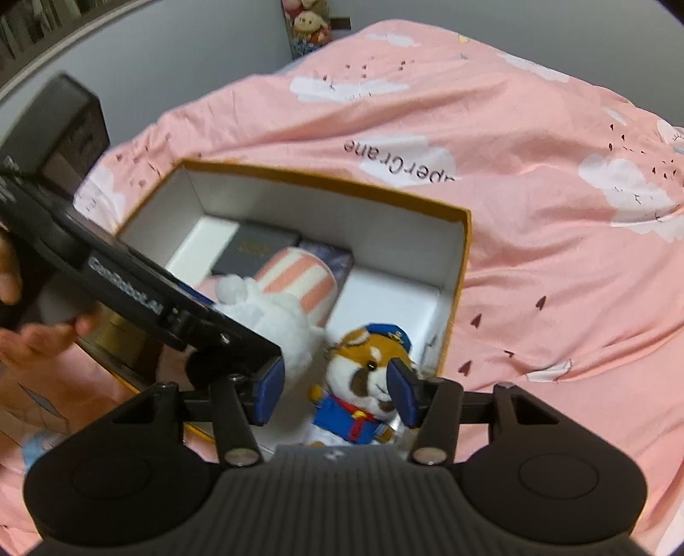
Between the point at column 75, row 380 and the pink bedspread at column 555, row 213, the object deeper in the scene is the pink bedspread at column 555, row 213.
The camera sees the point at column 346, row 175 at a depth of thirty-eight centimetres.
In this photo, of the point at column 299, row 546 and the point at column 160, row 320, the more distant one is the point at column 160, row 320.
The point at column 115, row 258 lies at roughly nine centimetres from the camera.
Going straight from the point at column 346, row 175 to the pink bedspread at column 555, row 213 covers twenty-six centimetres.
